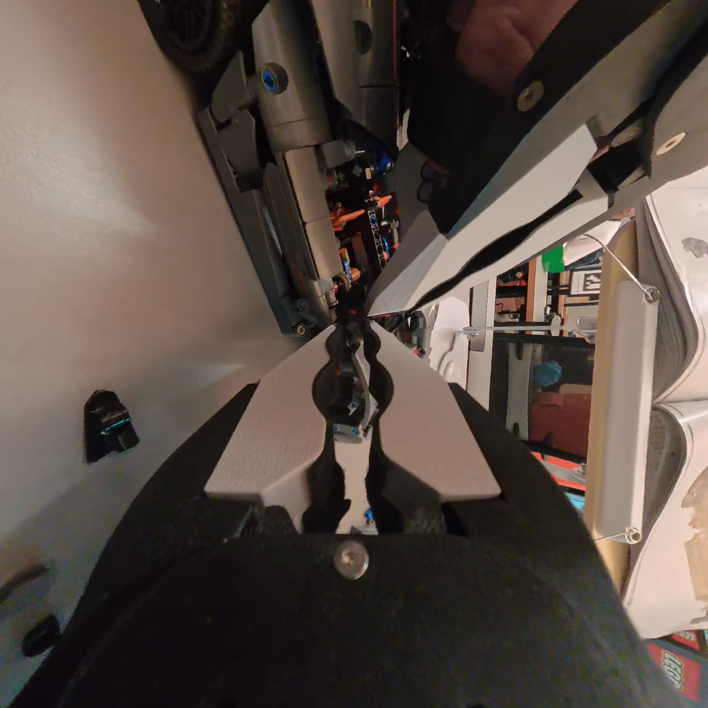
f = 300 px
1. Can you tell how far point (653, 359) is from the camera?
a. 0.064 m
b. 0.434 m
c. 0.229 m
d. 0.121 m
c.
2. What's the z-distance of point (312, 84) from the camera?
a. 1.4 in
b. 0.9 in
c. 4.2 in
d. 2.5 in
c.
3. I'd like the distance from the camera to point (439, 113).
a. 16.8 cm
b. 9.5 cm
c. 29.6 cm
b.
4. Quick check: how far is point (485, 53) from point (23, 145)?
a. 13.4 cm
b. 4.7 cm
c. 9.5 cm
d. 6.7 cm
a.
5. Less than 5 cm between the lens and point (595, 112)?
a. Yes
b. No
b.
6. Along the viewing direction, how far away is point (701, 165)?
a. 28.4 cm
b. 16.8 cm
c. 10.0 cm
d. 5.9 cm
c.
